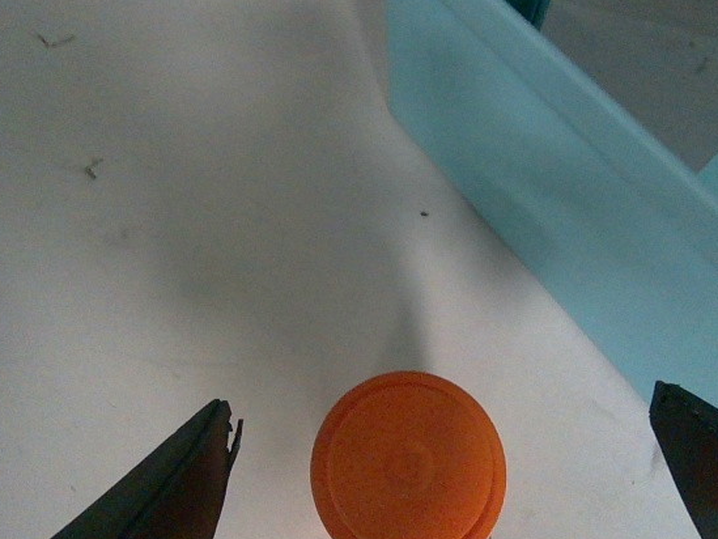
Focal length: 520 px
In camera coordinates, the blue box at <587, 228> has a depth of 0.173 m.
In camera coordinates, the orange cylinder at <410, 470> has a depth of 0.115 m.
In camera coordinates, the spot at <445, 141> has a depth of 0.226 m.
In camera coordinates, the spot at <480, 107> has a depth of 0.189 m.
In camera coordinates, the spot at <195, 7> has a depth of 0.285 m.
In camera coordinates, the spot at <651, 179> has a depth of 0.136 m.
